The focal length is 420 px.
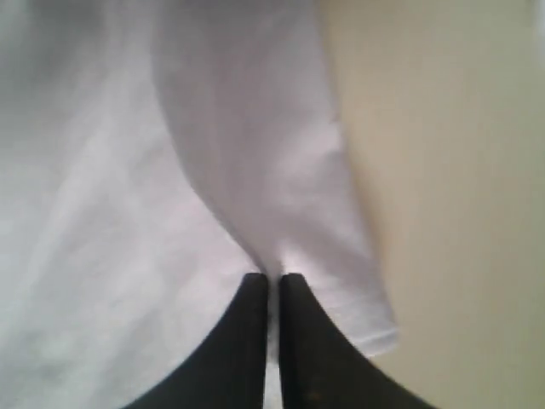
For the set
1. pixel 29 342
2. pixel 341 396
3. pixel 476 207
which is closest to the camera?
pixel 341 396

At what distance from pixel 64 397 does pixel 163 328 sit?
42 mm

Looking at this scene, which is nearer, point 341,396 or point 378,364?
point 341,396

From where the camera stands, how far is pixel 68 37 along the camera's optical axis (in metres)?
0.164

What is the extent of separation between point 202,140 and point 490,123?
0.499 feet

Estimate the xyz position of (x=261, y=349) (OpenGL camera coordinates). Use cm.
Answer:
(-0.2, -3.1, -8.1)

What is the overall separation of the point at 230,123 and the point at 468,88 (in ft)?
0.415

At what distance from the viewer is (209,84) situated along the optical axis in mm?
181

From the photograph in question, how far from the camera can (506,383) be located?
226mm

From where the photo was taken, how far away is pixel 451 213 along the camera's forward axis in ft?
0.707

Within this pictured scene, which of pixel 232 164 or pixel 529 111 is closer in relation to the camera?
pixel 232 164

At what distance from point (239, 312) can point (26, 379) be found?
0.111 metres

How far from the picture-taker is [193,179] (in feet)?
0.582

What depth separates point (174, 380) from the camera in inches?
2.67

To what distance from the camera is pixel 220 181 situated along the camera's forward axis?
182 millimetres

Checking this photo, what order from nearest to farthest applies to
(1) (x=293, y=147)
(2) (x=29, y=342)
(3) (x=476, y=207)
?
(2) (x=29, y=342), (1) (x=293, y=147), (3) (x=476, y=207)

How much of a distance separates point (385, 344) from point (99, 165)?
0.494 ft

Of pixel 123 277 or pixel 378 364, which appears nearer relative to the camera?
pixel 123 277

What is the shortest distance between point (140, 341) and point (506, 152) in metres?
0.203

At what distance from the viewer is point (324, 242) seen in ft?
0.625

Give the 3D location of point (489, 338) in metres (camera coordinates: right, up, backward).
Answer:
(0.115, -0.079, -0.223)

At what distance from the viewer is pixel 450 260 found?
215 mm

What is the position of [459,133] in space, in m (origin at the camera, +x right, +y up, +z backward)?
(0.097, 0.028, -0.217)
